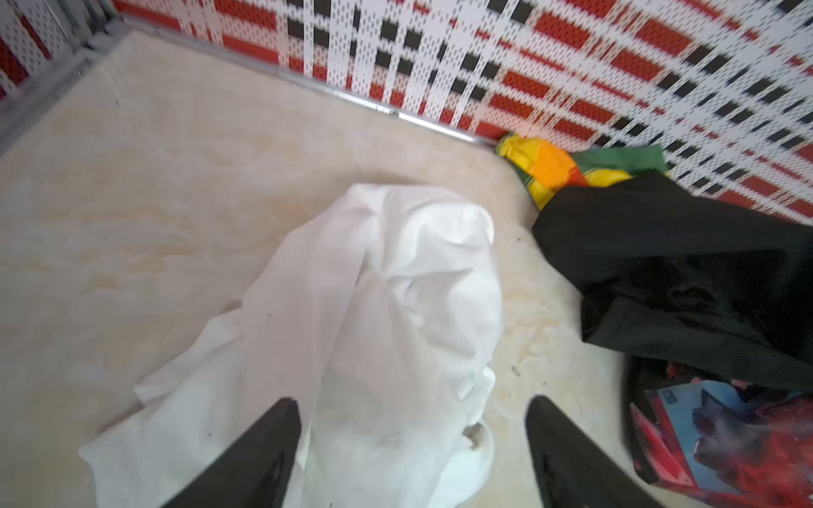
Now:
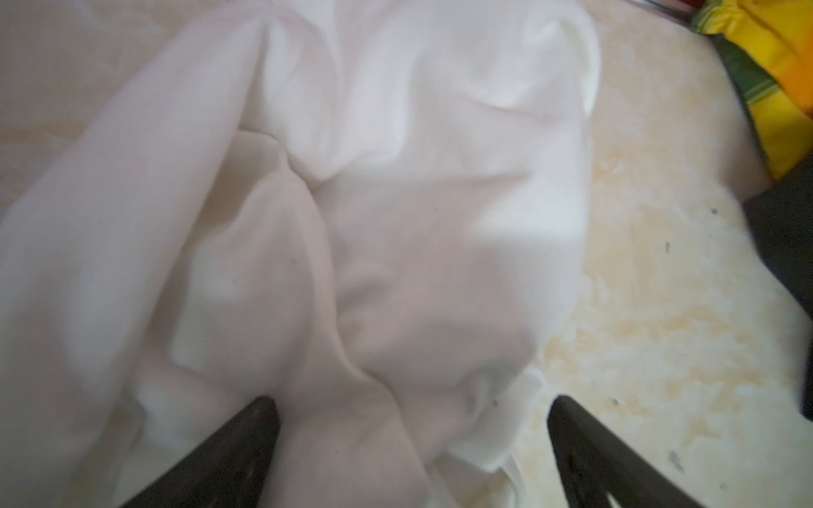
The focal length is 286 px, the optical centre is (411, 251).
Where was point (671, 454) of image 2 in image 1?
[512, 366]
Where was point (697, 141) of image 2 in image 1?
[505, 205]
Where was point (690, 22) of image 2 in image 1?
[495, 149]
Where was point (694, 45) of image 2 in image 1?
[497, 160]
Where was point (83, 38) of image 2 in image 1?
[163, 166]
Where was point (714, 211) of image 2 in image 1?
[519, 239]
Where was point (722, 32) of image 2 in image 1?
[505, 155]
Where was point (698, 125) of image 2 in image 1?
[504, 198]
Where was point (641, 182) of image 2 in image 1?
hidden
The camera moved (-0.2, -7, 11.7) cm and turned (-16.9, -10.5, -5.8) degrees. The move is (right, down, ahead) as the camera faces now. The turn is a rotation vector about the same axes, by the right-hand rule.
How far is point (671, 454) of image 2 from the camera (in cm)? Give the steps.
Match in image 1: (512, 366)
Lens distortion: small, but non-square pixels can throw off triangulation
Estimated depth: about 15.7 cm
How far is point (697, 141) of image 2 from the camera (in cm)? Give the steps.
Match in image 1: (505, 205)
Lens distortion: small
With the camera's turn undone = (505, 205) rotated by (16.9, 10.5, 5.8) degrees = (591, 118)
Disparity in x = 591 - 697 = -106 px
Pixels from centre = 591 - 411 = 180 px
Depth = (focal length * move right - pixels from centre * move ahead) / disparity = (286 * (-0.2) - 180 * 11.7) / (-106) = (-57.2 - 2106) / (-106) = -2163.2 / (-106) = 20.4 cm
